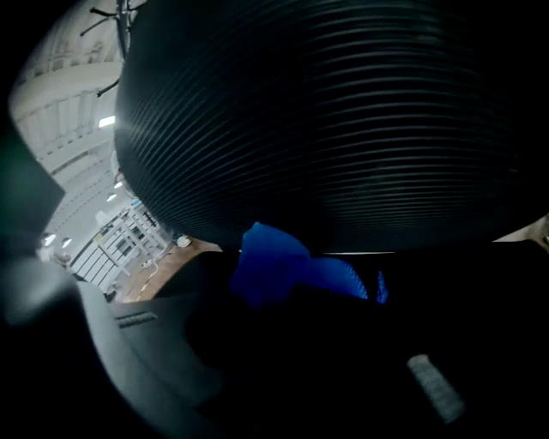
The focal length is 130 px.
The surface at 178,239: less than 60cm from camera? Nope
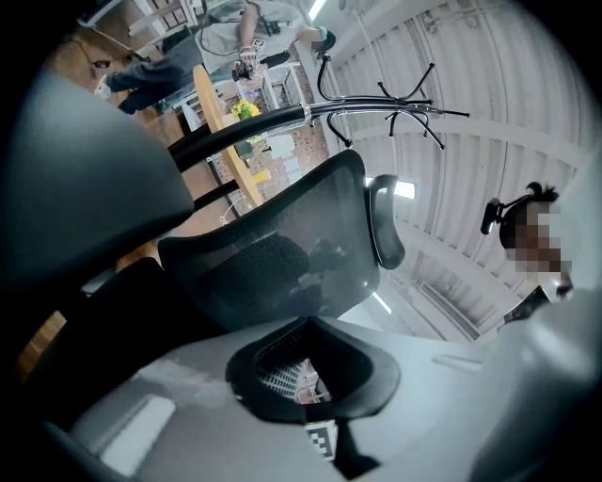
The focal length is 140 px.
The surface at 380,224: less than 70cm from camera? Yep
